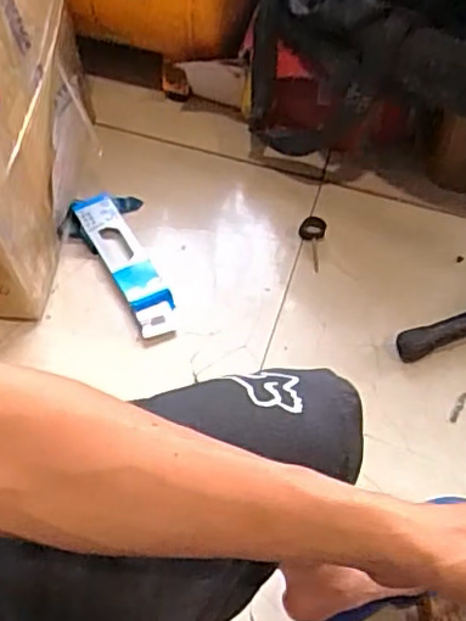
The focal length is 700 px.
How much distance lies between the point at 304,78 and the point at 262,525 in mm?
959

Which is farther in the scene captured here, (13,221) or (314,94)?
(314,94)

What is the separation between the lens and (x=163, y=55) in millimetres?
1276

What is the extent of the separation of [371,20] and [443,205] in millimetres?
344

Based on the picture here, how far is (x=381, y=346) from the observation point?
110.1cm

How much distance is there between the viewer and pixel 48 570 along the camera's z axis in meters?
0.401

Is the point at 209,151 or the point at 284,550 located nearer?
the point at 284,550

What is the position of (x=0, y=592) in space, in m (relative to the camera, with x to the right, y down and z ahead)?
(-0.134, 0.162, 0.393)

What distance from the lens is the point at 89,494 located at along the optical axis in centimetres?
33.0

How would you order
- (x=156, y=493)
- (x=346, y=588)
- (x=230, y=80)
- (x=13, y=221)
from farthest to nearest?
(x=230, y=80) → (x=13, y=221) → (x=346, y=588) → (x=156, y=493)

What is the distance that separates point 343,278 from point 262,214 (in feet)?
0.589

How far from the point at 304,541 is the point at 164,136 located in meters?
1.056

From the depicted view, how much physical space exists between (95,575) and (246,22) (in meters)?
1.004

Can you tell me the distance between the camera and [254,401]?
47.4 cm

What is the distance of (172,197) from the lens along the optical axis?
124.5cm

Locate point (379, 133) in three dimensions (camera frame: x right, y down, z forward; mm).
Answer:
(234, -281, 1153)

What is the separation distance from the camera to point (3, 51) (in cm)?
89.5

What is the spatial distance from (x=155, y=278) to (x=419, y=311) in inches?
16.68

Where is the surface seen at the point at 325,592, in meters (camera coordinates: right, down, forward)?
(0.106, 0.323, 0.781)

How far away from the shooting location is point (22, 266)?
1.012 m

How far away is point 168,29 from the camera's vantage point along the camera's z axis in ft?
3.958

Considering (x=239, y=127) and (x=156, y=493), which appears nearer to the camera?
(x=156, y=493)

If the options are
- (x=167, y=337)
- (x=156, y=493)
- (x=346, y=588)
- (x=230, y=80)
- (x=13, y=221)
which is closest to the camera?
(x=156, y=493)
